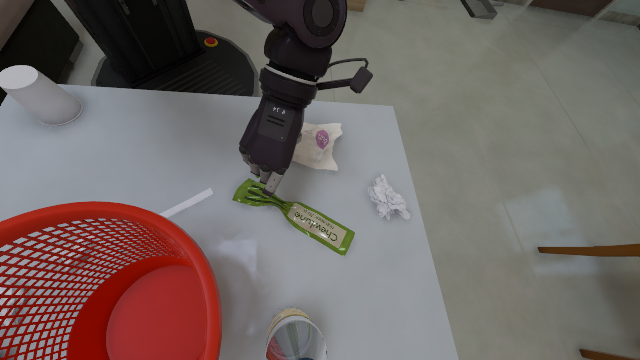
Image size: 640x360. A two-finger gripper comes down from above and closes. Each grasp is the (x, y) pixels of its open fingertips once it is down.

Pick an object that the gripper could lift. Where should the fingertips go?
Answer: [[370, 205], [399, 192]]

